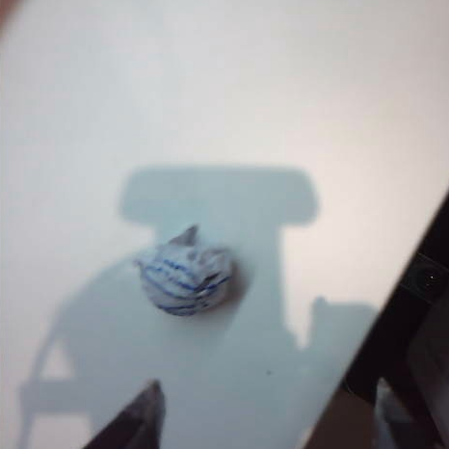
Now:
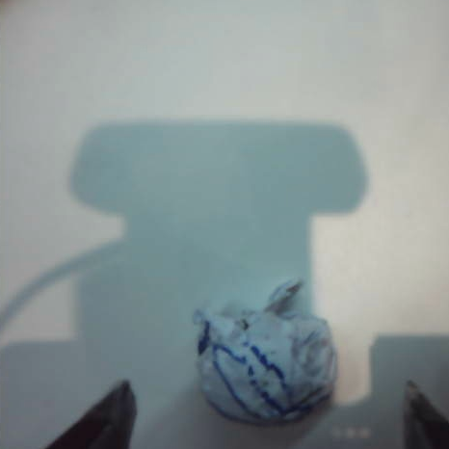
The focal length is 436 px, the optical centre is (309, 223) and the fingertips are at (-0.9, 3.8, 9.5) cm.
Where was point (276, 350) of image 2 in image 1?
[178, 258]
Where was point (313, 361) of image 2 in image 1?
[206, 261]
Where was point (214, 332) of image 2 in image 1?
[144, 264]
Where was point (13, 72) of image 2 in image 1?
out of view
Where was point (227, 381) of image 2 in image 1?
[156, 284]
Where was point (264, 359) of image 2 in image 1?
[172, 264]
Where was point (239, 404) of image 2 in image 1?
[168, 294]
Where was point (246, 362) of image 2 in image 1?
[162, 269]
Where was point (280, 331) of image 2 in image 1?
[181, 249]
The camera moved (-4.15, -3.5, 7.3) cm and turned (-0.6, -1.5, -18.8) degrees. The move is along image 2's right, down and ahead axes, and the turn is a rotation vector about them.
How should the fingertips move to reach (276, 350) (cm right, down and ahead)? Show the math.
In image 1: (178, 258)
Lens distortion: small
Without the rotation = (178, 258) rotated by (0.6, 1.5, 18.8) degrees = (187, 211)
Shift in y = 211 - 350 = -139 px
Pixels from centre = 211 - 223 = -12 px
Depth = (focal length * move down - pixels from centre * move ahead) / shift = (436 * (-3.5) - (-12) * 7.3) / (-139) = (-1526 - (-87.6)) / (-139) = -1438.4 / (-139) = 10.3 cm
Right of the camera = (x - centre x) * depth / focal length = (276 - 309) * 10.3 / 436 = -0.8 cm
Down from the camera = (y - centre y) * depth / focal length = (350 - 223) * 10.3 / 436 = 3.0 cm
From the fingertips = (right, down, depth) - fingertips = (-0.8, 3.0, 10.3) - (-0.9, 3.8, 9.5) = (0.1, -0.8, 0.8) cm
Between the fingers? maybe
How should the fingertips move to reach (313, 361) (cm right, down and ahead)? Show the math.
In image 1: (206, 261)
Lens distortion: small
Without the rotation = (206, 261) rotated by (0.6, 1.5, 18.8) degrees = (212, 223)
Shift in y = 223 - 361 = -138 px
Pixels from centre = 223 - 223 = 0 px
Depth = (focal length * move down - pixels from centre * move ahead) / shift = (436 * (-3.5) - 0 * 7.3) / (-138) = (-1526 - 0) / (-138) = -1526 / (-138) = 11.1 cm
Right of the camera = (x - centre x) * depth / focal length = (313 - 309) * 11.1 / 436 = 0.1 cm
Down from the camera = (y - centre y) * depth / focal length = (361 - 223) * 11.1 / 436 = 3.5 cm
From the fingertips = (right, down, depth) - fingertips = (0.1, 3.5, 11.1) - (-0.9, 3.8, 9.5) = (1.0, -0.3, 1.6) cm
Between the fingers? no
